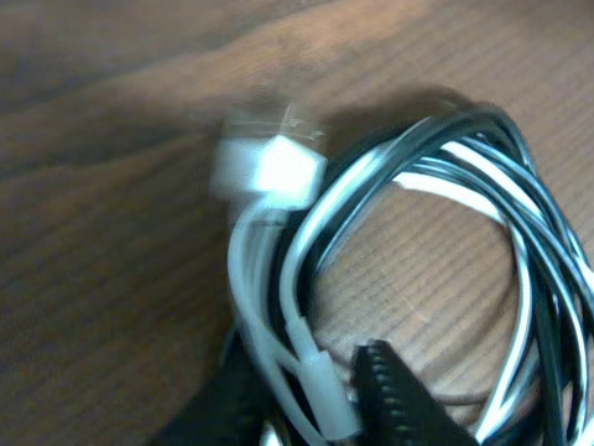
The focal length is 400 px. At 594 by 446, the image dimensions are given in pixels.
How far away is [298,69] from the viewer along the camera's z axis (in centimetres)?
11.8

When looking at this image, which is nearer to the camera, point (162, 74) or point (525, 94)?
point (162, 74)

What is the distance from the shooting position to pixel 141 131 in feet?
0.348

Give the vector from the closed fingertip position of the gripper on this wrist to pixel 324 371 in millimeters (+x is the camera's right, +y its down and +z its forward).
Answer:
(3, -2, -9)

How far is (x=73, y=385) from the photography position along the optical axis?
0.321 ft

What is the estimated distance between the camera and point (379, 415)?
74mm

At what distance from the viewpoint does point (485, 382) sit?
127mm

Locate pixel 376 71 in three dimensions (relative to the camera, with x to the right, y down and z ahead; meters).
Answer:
(0.025, -0.048, 0.125)

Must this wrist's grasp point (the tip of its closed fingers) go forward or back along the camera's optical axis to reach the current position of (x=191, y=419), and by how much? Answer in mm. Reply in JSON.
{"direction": "back", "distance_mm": 33}

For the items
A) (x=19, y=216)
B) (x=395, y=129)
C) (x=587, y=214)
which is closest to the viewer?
(x=19, y=216)

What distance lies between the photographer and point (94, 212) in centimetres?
10.2

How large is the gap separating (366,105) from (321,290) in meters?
0.058

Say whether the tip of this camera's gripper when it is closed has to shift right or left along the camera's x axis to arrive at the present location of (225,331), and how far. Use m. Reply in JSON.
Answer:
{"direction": "left", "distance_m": 0.022}

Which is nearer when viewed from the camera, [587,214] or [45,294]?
[45,294]

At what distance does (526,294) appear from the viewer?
13.1cm

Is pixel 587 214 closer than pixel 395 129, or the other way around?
pixel 395 129

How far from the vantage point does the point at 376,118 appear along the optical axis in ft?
0.406

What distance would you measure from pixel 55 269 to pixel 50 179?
2.2cm

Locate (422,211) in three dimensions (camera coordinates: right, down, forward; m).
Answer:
(0.040, -0.004, 0.126)

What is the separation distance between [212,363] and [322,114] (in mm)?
76

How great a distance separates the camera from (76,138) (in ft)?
0.335

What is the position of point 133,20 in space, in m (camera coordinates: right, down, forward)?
(-0.043, -0.054, 0.108)

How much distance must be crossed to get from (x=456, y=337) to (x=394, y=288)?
0.027 meters

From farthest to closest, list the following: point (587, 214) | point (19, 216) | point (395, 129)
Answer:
1. point (587, 214)
2. point (395, 129)
3. point (19, 216)

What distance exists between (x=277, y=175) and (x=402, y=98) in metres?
0.054

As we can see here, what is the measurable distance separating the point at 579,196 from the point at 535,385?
2.76 inches

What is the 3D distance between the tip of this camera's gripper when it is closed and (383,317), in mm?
34
